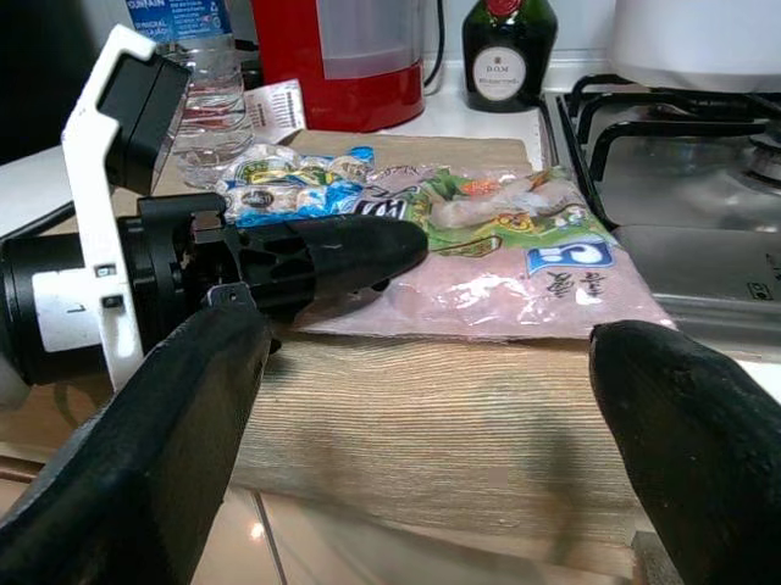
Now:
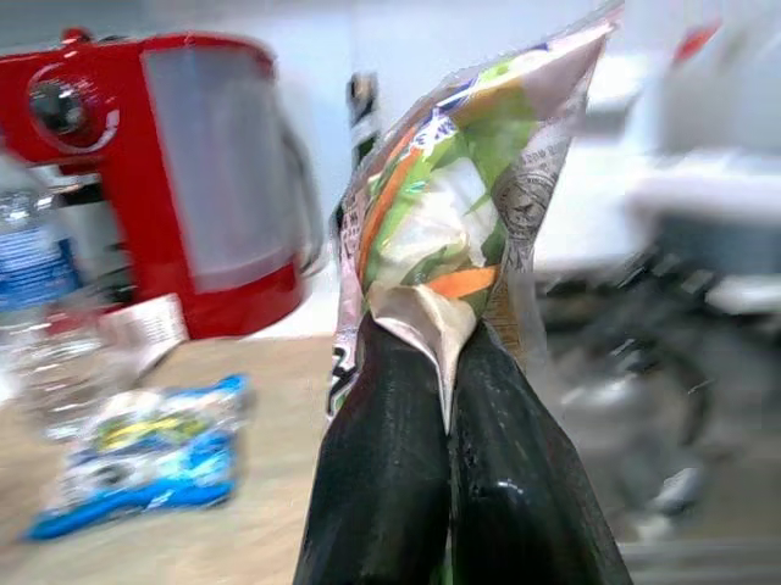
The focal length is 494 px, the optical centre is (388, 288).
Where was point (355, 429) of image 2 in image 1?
on the gripper
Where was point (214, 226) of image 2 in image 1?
[348, 5]
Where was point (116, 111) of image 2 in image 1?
out of view
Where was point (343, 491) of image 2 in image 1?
on the gripper
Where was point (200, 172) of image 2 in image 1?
out of view
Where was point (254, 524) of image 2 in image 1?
hidden
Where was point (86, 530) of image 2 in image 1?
hidden
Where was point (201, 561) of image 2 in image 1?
hidden
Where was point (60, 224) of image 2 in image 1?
out of view
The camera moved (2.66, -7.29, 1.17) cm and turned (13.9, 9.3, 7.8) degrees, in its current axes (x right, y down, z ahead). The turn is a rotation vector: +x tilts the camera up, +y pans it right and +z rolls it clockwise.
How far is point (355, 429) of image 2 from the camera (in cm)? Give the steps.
Match in image 1: it moves with the camera, so can't triangulate
Estimated depth ≈ 6.4 cm
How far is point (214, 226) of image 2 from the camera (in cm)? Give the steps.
Match in image 1: (348, 5)
Lens distortion: small
Without the rotation = (348, 5) rotated by (-13.9, -9.3, -7.8) degrees = (245, 154)
Shift in y = 154 - 226 = -72 px
Pixels from centre = 154 - 288 = -134 px
Depth = (focal length · move down - pixels from centre · move ahead) / shift = (494 · (-7.29) - (-134) · 1.17) / (-72) = (-3601.26 - (-156.78)) / (-72) = -3444.48 / (-72) = 47.8 cm
